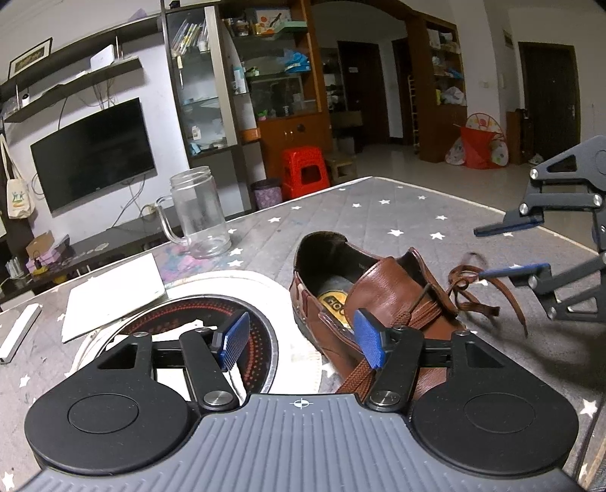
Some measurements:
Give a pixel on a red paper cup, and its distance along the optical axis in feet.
no red paper cup in view

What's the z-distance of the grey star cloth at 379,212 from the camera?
1.7 feet

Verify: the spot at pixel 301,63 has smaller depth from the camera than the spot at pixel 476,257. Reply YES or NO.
NO

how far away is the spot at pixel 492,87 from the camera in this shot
8.7 feet

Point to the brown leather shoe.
364,288

